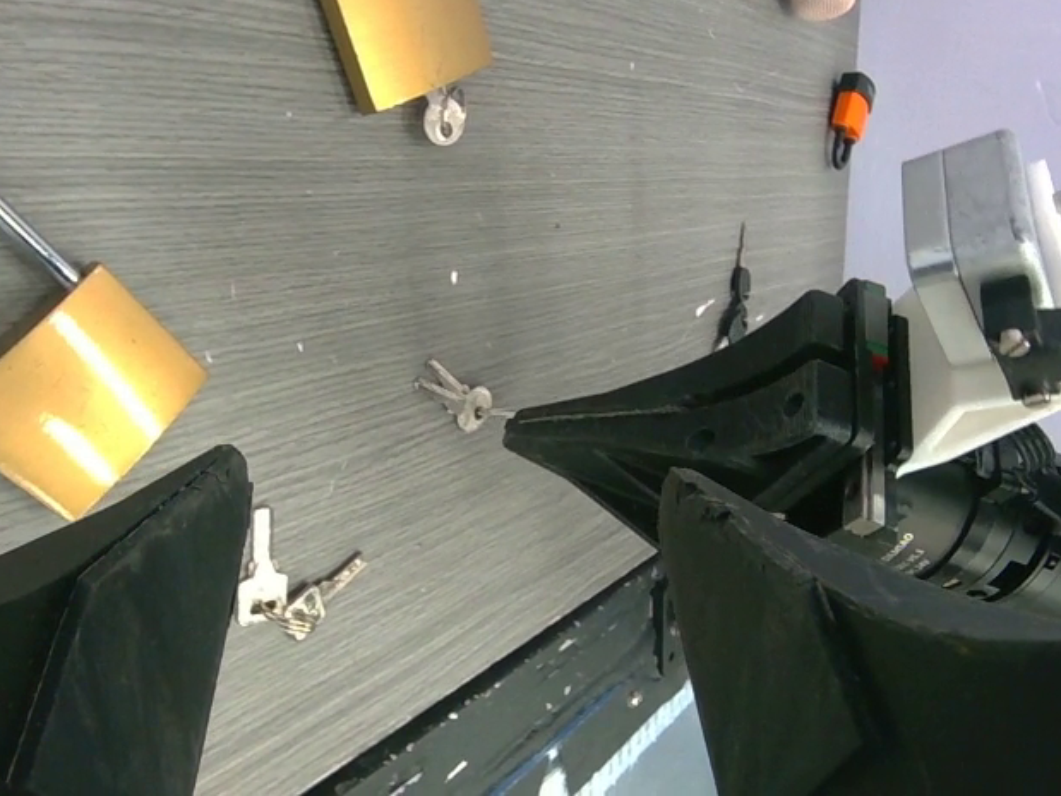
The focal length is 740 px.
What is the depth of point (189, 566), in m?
0.11
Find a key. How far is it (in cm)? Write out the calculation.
Pixel: (443, 119)
Endpoints: (444, 88), (444, 144)
Size in the image = 144 - 88 = 56 px
True size ≈ 2.1 cm
Depth = focal length × true size / size in the image = 740 × 2.1 / 56 = 27.8 cm
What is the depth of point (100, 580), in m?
0.09
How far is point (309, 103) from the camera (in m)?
0.25
